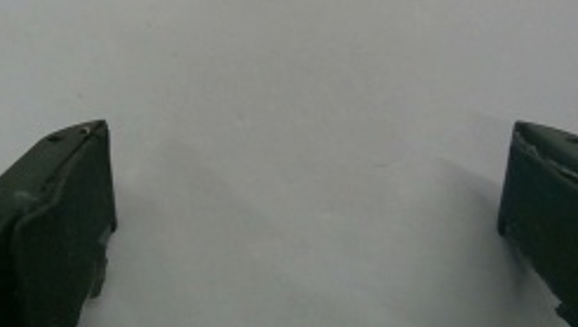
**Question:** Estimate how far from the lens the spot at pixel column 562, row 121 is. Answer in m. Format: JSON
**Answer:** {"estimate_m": 0.122}

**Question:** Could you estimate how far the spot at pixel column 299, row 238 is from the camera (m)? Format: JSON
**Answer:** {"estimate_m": 0.109}

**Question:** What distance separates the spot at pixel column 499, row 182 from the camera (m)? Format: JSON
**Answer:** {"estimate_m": 0.116}

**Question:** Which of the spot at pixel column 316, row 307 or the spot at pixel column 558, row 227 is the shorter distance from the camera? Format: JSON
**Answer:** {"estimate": "spot at pixel column 558, row 227"}

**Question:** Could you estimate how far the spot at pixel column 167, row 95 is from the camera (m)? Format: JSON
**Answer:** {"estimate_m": 0.119}

